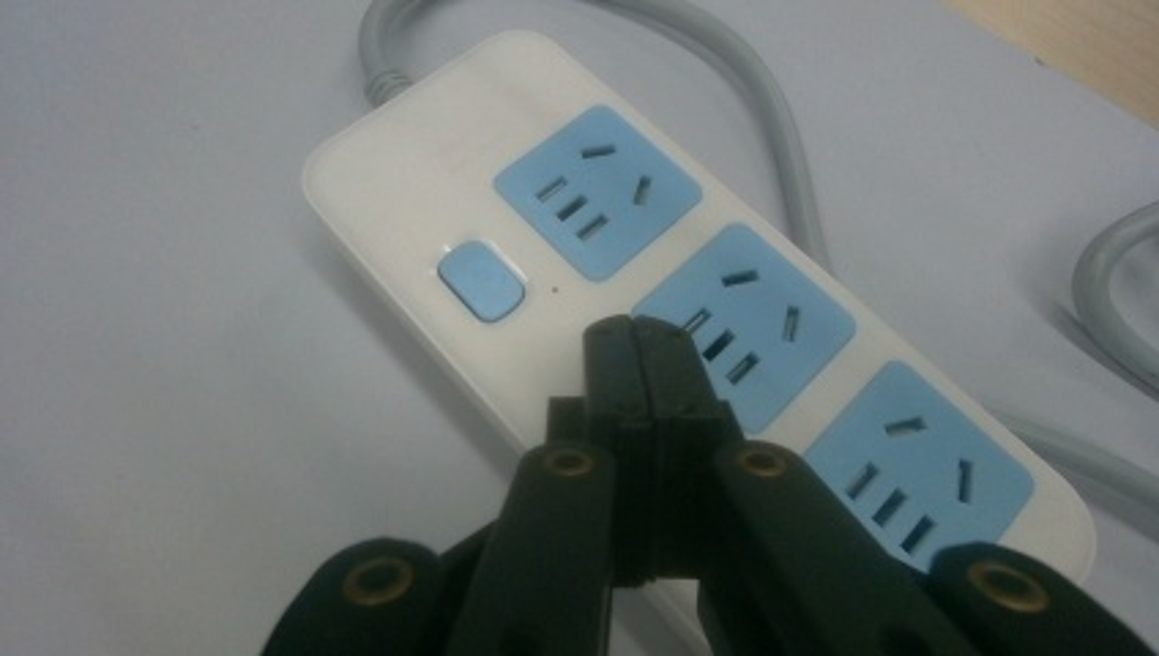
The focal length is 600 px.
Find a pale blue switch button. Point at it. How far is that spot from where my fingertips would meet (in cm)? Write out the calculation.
Where the fingertips would meet: pixel (625, 362), depth ≈ 11.2 cm
Pale blue switch button: pixel (476, 274), depth ≈ 12.1 cm
Forward = object depth − fingertip depth = 12.1 − 11.2 = 0.9 cm
Right of the fingertips ≈ -2.9 cm
Down from the fingertips ≈ -1.7 cm
Total distance = √(forward² + right² + down²) = √(0.9² + (-2.9)² + (-1.7)²) = 3.5 cm
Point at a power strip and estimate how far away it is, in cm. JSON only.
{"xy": [528, 220], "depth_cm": 12.6}
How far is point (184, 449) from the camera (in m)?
0.134
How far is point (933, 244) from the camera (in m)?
0.163
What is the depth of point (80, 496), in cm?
12.9
